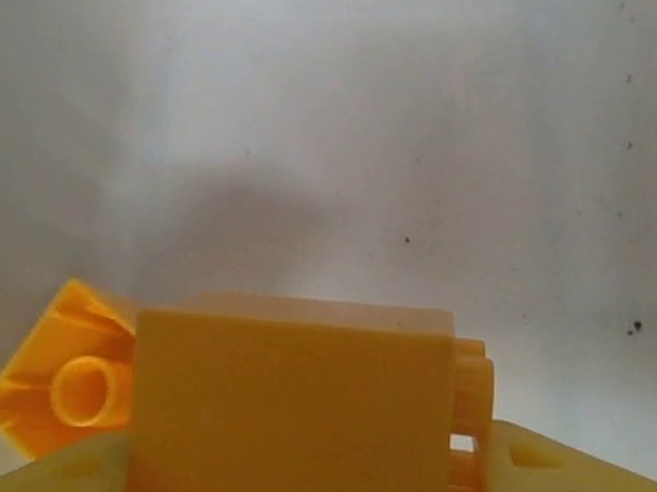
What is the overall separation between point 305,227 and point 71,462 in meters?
0.101

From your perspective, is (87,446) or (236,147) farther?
(236,147)

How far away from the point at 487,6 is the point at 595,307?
7.9cm

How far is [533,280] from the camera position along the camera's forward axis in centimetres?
16.1

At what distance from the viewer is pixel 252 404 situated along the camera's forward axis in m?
0.080

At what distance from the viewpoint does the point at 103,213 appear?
0.183m

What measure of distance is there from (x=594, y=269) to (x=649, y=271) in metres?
0.011

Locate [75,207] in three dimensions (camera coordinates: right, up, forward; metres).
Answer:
(-0.063, 0.009, 0.170)

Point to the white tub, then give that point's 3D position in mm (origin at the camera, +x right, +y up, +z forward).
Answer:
(427, 101), at (25, 36, 176)

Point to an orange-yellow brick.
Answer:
(294, 462)

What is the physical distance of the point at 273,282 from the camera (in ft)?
0.564

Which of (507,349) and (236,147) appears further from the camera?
(236,147)

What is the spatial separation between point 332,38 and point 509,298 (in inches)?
3.17

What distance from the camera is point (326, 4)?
18.4 cm

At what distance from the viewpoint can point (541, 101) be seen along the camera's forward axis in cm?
17.0

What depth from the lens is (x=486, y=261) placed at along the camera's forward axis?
0.164m

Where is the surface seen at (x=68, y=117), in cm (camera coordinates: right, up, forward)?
(-6.3, 3.1, 16.5)

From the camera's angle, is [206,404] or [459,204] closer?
[206,404]

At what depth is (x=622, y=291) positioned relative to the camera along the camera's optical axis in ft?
0.516
